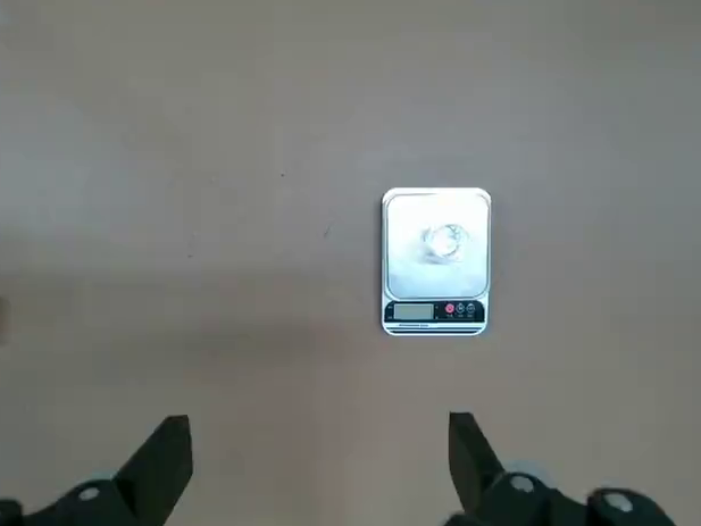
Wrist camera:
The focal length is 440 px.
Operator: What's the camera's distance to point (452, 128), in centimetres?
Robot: 60.2 centimetres
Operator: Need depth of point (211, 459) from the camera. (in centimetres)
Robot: 65.2 centimetres
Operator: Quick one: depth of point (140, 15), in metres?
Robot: 0.586 metres
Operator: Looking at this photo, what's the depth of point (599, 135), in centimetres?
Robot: 60.2 centimetres
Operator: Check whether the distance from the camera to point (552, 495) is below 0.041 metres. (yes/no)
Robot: no
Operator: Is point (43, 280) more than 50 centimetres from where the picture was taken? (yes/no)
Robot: yes
